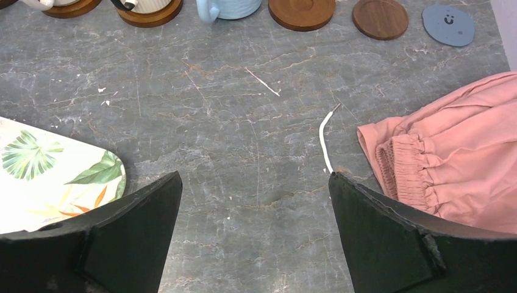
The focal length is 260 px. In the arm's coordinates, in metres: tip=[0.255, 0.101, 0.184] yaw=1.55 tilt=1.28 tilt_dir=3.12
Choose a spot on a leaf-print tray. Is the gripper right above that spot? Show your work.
Leaf-print tray: pixel (63, 175)
Where the gripper would land: (255, 217)
Offset right in the image ~ -0.238 m
Offset up in the image ~ 0.049 m
Image right, in the arm's axes = (cos(yaw), sin(yaw)) = (cos(1.55), sin(1.55)) = (0.021, 1.000)
Image up, in the arm's axes = (-sin(yaw), cos(yaw)) = (-1.000, 0.021)
Move = offset right * image right + offset up * image up = -0.238 * (0.021, 1.000) + 0.049 * (-1.000, 0.021) = (-0.054, -0.237) m
New position = tip + move = (0.255, 0.101) + (-0.054, -0.237) = (0.201, -0.136) m
Distance to move = sqrt((-0.054)**2 + (-0.237)**2) = 0.243 m
Lined up (within 0.02 m)? 0.243 >= 0.02, so no
